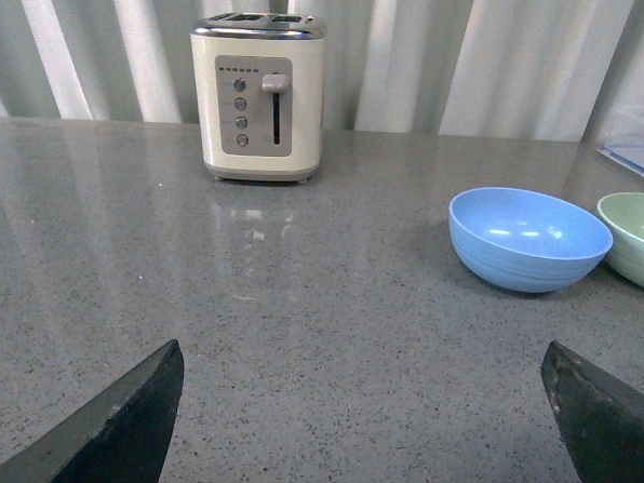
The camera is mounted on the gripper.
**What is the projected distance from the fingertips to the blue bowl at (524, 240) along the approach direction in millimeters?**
Around 303 mm

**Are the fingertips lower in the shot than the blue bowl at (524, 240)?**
Yes

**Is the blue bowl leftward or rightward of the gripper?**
Right

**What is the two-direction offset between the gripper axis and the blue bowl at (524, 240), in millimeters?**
Right by 196 mm, down by 121 mm

